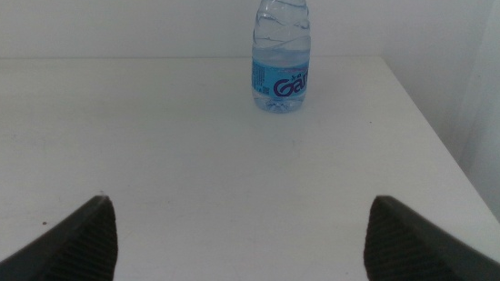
<question>Can you tell me the distance from the gripper's fingers to the bottle, in meters?</question>
<answer>0.346 m.</answer>
